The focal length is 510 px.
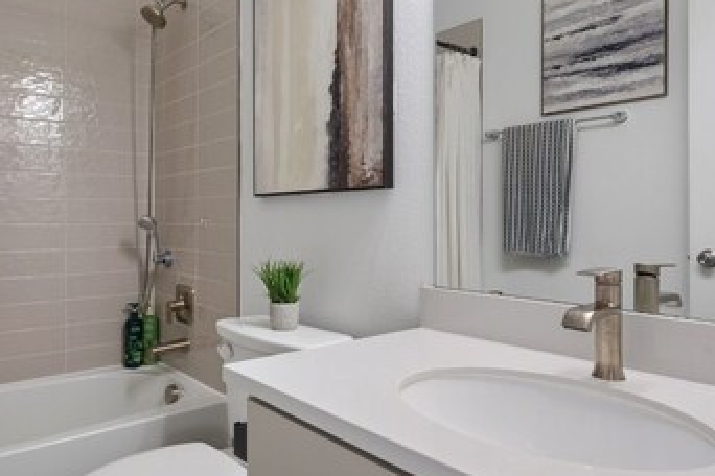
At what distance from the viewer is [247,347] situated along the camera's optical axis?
1.33 metres

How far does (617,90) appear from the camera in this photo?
3.15 feet

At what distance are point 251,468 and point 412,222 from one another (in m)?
0.66

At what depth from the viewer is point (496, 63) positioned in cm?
110

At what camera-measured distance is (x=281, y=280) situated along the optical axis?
4.42 feet

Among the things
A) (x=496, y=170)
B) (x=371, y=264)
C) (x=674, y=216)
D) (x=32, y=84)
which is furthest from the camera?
(x=32, y=84)

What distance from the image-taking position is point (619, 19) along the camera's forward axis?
0.95 m

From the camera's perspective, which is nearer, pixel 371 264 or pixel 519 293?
pixel 519 293

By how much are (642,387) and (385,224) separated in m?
0.63

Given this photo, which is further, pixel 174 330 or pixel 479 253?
pixel 174 330

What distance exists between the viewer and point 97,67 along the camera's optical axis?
80.1 inches

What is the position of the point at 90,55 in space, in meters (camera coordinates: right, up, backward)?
(-1.14, 0.78, -2.02)

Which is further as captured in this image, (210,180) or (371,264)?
(210,180)

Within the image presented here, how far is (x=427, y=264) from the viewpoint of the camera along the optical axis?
3.98ft

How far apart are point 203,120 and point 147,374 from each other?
110cm

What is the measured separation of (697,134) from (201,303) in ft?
5.25

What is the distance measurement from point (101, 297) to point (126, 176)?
0.54 metres

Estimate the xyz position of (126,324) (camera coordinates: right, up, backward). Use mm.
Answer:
(-1015, -374, -2114)

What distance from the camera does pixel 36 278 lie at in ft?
6.27

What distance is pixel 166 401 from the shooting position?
205 centimetres

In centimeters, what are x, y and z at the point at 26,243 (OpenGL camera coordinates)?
(-133, -2, -188)

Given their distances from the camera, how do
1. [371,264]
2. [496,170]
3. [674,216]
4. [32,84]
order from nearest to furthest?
1. [674,216]
2. [496,170]
3. [371,264]
4. [32,84]

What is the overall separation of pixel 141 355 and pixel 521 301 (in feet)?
5.60
